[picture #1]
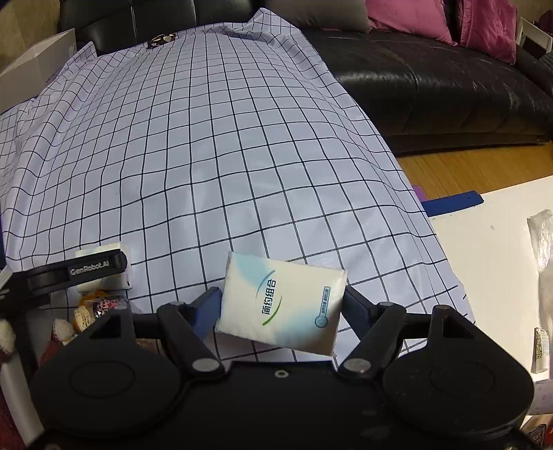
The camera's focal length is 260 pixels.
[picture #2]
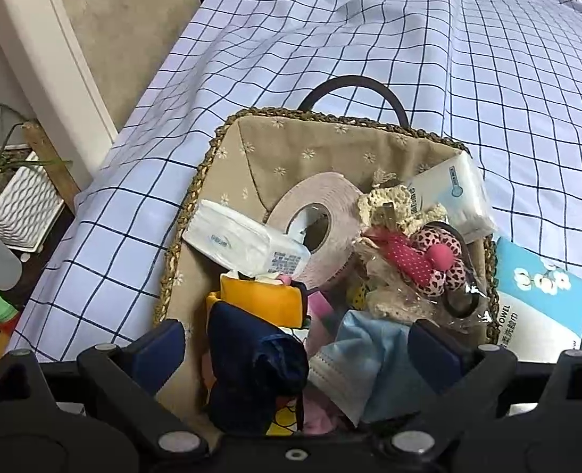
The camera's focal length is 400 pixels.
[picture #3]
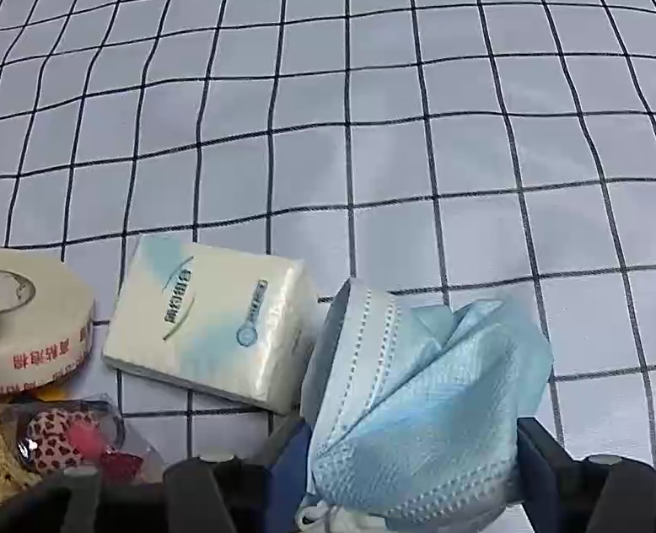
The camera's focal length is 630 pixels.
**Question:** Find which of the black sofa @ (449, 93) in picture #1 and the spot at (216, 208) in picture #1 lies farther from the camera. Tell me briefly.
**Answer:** The farther one is the black sofa @ (449, 93) in picture #1.

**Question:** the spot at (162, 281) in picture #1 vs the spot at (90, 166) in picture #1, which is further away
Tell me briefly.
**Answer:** The spot at (90, 166) in picture #1 is more distant.

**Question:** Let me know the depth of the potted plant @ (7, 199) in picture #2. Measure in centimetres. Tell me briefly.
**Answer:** It's about 43.1 centimeters away.

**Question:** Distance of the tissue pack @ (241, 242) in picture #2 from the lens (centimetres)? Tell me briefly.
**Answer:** The tissue pack @ (241, 242) in picture #2 sits about 20.3 centimeters away.

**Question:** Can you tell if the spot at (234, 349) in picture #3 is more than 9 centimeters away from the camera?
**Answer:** yes

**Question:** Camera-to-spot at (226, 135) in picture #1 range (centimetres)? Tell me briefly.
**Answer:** Somewhere near 32.6 centimeters.

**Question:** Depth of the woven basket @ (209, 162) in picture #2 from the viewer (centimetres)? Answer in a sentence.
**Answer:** The camera is 24.9 centimeters from the woven basket @ (209, 162) in picture #2.

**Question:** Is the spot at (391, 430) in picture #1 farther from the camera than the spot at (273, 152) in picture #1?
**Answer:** no

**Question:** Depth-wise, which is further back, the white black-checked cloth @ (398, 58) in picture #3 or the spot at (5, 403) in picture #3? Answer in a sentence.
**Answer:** The white black-checked cloth @ (398, 58) in picture #3 is the farther one.

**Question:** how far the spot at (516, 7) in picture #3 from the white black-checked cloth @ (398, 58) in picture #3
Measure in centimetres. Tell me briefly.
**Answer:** approx 7.1 centimeters

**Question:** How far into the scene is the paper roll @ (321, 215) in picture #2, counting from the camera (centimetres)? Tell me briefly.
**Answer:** The paper roll @ (321, 215) in picture #2 sits about 28.0 centimeters away.

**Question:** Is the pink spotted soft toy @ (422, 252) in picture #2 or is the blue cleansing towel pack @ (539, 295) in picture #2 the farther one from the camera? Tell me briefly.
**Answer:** Probably the blue cleansing towel pack.

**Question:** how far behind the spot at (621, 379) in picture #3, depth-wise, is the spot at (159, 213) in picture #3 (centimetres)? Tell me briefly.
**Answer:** Roughly 7.0 centimeters farther from the camera.

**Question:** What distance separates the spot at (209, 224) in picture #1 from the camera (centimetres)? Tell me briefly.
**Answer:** Approximately 26.7 centimeters.

